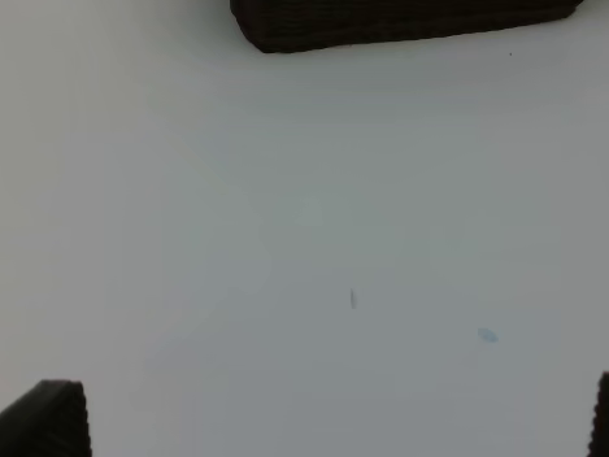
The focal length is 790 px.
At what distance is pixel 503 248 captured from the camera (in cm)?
45.2

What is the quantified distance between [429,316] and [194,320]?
12.7 centimetres

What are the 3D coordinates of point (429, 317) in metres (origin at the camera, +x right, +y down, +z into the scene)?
(0.067, 0.048, 0.426)

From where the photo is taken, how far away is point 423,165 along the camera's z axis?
487 mm

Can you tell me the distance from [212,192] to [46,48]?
0.559 feet

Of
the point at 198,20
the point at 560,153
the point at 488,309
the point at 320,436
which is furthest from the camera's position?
the point at 198,20

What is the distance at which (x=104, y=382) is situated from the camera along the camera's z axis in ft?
1.323

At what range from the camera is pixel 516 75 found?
532mm

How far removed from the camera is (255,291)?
43.4 centimetres

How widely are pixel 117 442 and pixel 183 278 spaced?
0.094m

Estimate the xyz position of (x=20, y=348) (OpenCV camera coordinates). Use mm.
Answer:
(-147, 62, 414)

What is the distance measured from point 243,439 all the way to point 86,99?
25.1 centimetres

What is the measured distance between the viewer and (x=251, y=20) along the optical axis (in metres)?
0.512

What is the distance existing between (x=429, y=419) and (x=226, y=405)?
0.101 m

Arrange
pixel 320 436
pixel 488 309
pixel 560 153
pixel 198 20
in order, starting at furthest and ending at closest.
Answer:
pixel 198 20
pixel 560 153
pixel 488 309
pixel 320 436

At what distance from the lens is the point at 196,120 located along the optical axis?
1.657 feet

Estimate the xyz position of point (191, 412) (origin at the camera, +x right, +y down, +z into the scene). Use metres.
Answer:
(-0.056, 0.091, 0.395)

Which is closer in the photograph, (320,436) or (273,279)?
(320,436)

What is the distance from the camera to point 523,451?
1.263 feet

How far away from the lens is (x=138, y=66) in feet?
1.744

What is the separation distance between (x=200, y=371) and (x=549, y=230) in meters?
0.216

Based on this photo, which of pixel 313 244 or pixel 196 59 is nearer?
pixel 313 244

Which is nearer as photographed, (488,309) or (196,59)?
(488,309)
